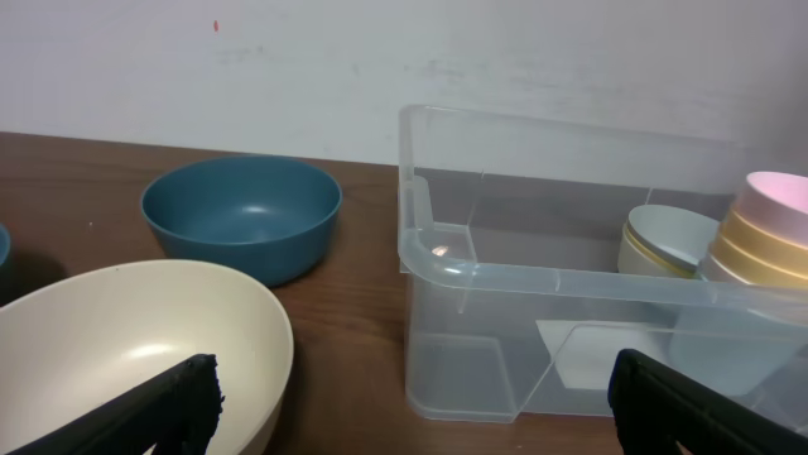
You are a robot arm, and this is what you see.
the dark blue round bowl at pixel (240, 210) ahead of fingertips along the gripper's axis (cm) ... 32.9
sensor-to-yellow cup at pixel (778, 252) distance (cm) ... 23.8
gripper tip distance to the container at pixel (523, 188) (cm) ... 39.2
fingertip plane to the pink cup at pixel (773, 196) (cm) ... 15.3
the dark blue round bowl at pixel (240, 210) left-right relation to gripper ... left
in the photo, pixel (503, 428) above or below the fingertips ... below
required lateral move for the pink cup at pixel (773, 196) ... right
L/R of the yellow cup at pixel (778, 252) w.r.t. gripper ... right
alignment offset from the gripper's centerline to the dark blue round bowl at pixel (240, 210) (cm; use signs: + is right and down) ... -17.8, 10.3
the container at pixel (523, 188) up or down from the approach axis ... down
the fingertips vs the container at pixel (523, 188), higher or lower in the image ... lower
